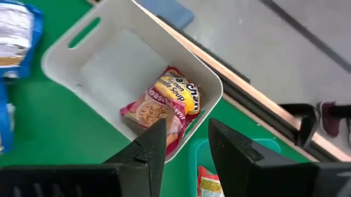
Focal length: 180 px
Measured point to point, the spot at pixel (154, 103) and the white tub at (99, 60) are 12.4 cm apart.
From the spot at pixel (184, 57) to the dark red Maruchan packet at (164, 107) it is 7.4 cm.
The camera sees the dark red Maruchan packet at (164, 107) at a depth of 24.3 cm.
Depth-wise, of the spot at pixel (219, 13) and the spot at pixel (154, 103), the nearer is the spot at pixel (154, 103).
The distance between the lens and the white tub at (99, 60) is 28.8 cm.
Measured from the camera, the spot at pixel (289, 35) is 135.5 cm away.
